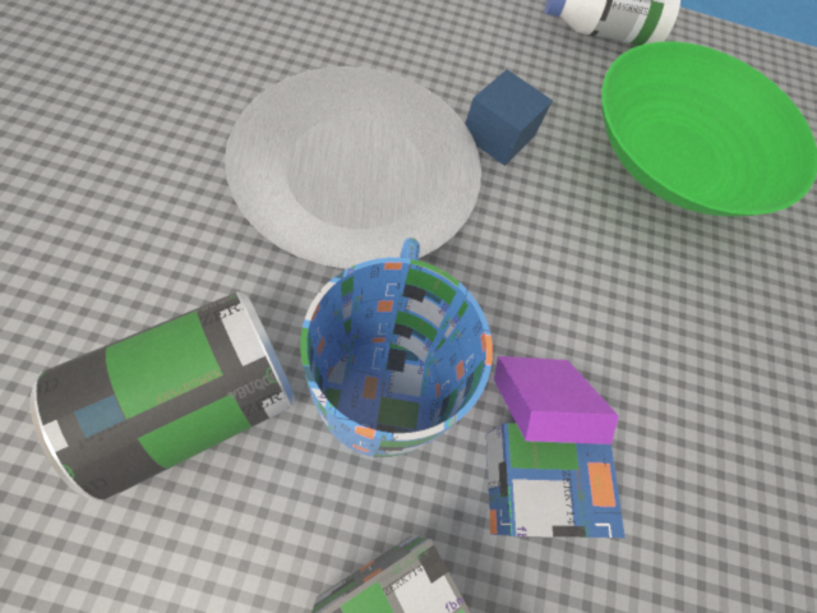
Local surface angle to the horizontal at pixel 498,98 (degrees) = 0
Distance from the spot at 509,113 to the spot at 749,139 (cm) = 23.6
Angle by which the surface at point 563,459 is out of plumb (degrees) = 90
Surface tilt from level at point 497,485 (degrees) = 90
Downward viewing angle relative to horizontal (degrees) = 65
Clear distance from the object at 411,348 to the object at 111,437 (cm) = 1.0
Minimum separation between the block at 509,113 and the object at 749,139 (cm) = 3.9
